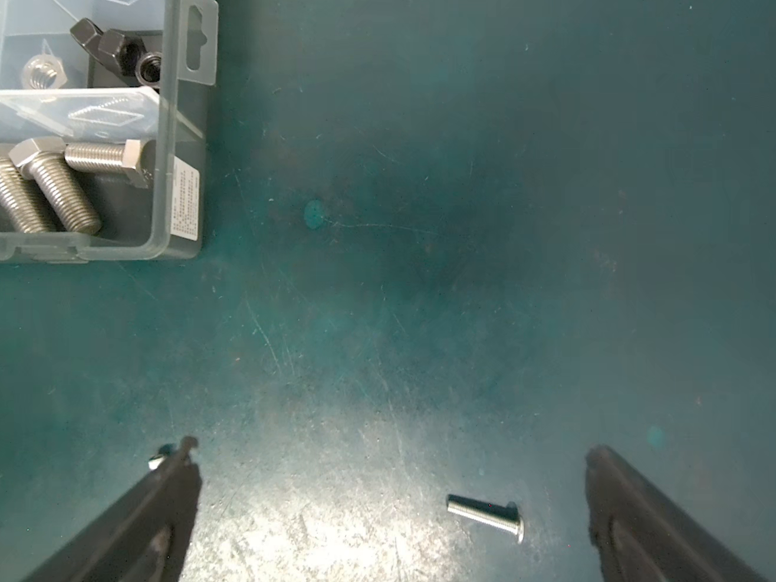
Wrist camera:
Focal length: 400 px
- From the camera's view, to catch the short silver screw seen at (36,155) before it topples sideways into the thin silver screw seen at (480,512), put the support on its left or right side?
A) left B) right
- B) right
- One person says the short silver screw seen at (36,155) is left of the thin silver screw seen at (480,512) in the camera view; another says right. Which word did the mistaken person use: right or left?
A) right B) left
- A) right
